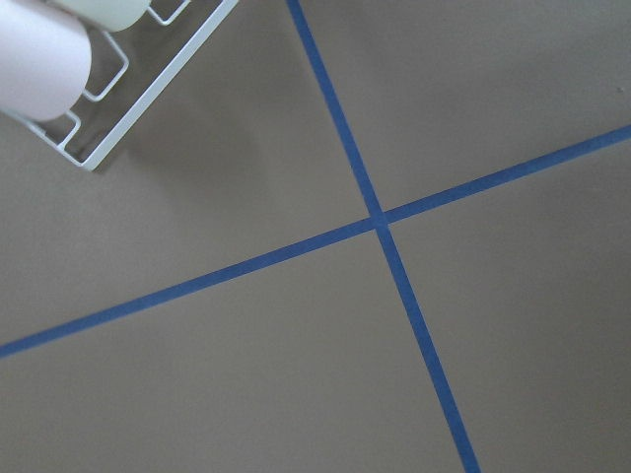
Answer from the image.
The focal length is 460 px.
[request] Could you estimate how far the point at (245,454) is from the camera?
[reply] 0.326 m from the camera.
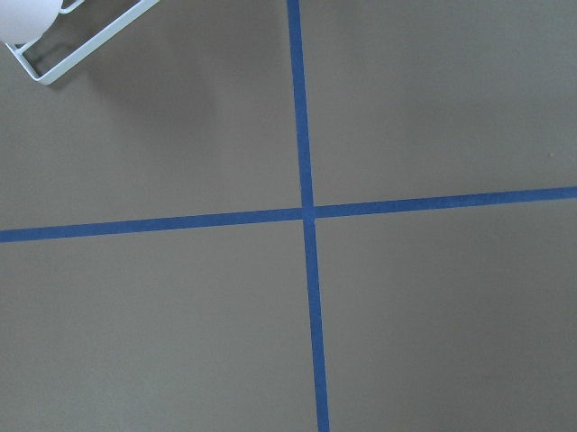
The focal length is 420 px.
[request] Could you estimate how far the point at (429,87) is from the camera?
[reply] 0.342 m from the camera.
